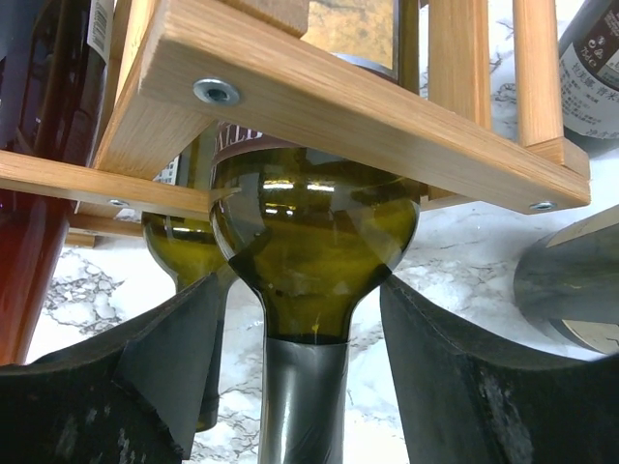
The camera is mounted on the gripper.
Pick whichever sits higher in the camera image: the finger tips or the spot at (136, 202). the spot at (136, 202)
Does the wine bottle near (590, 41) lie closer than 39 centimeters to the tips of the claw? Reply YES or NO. YES
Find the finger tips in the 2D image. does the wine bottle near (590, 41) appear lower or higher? higher
